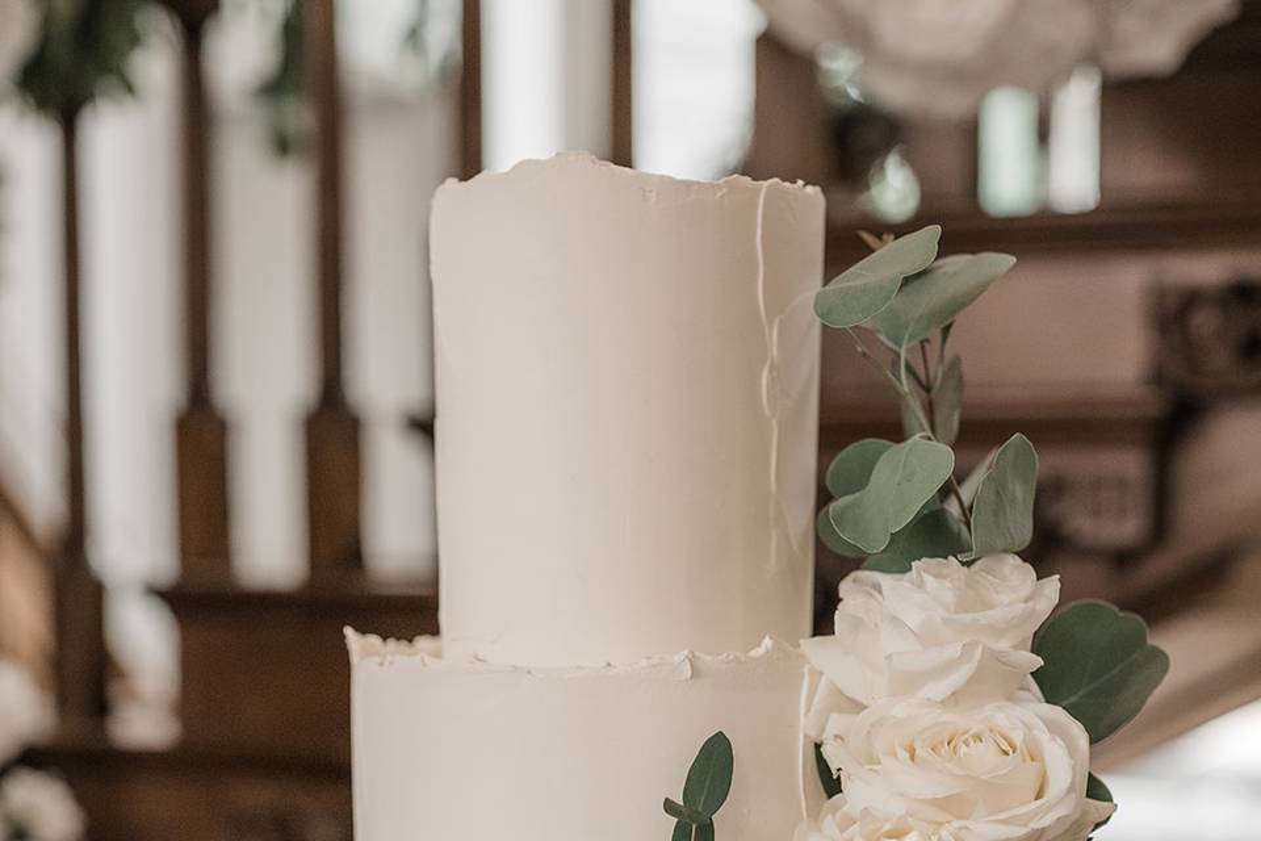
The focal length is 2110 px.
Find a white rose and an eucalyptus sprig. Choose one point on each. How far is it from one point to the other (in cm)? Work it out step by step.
White rose: at (935, 631), depth: about 76.4 cm
Eucalyptus sprig: at (930, 398), depth: about 84.9 cm
Difference across the image: about 8.6 cm
Depth difference = 84.9 - 76.4 = 8.5 cm
Total distance = sqrt(difference across the image^2 + depth difference^2) = sqrt(8.6^2 + 8.5^2) = 12.1 cm
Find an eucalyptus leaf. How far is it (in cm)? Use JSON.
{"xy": [937, 296], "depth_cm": 80.7}
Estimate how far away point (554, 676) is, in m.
0.82
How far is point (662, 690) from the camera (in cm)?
81.5
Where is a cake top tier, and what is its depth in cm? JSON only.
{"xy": [624, 410], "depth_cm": 83.3}
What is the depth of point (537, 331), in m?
0.84
